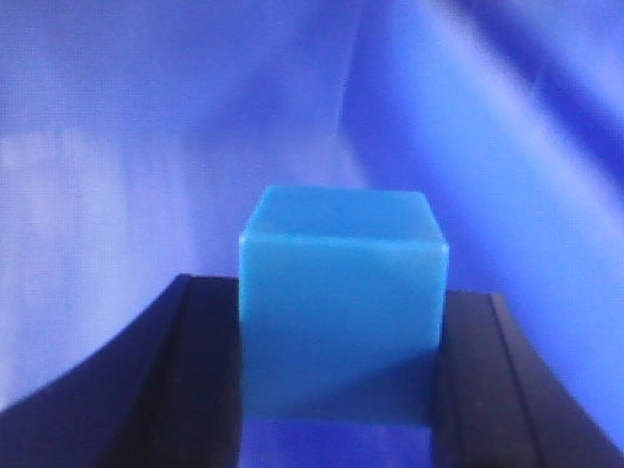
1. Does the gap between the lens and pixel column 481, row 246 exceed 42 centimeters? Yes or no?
No.
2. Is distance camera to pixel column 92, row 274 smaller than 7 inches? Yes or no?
No.
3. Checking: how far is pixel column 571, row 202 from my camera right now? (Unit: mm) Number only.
254
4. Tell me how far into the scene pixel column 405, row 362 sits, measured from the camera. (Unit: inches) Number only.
4.0
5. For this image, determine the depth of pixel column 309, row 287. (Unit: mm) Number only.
99
